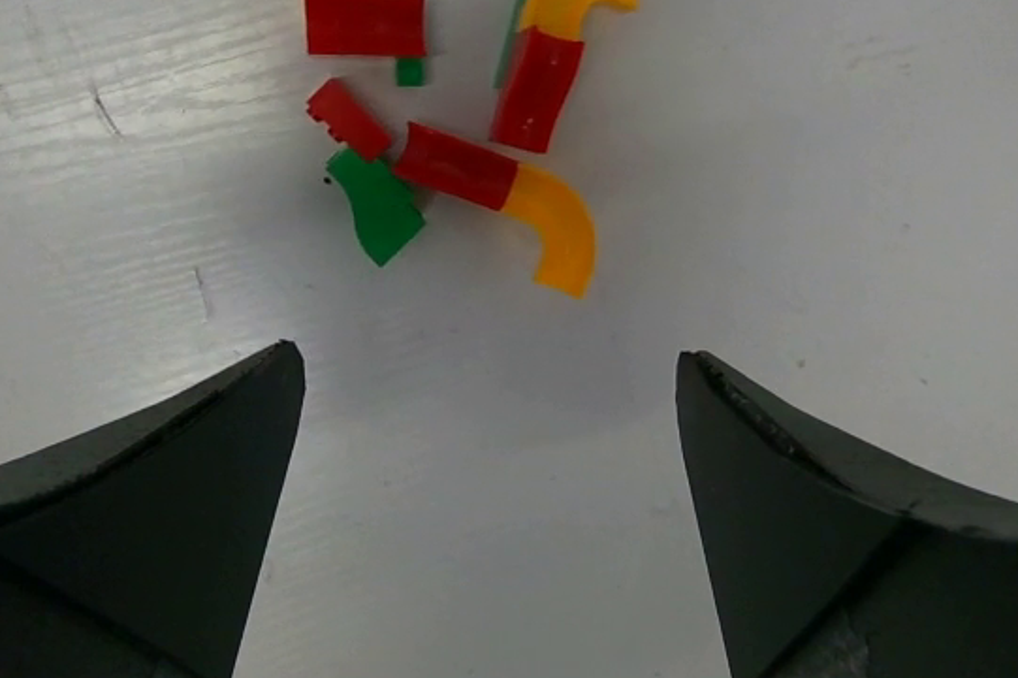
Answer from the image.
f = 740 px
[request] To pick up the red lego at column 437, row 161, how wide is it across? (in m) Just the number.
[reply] 0.016
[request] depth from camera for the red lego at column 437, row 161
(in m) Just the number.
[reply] 0.211
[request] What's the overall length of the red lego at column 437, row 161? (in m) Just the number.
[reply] 0.032
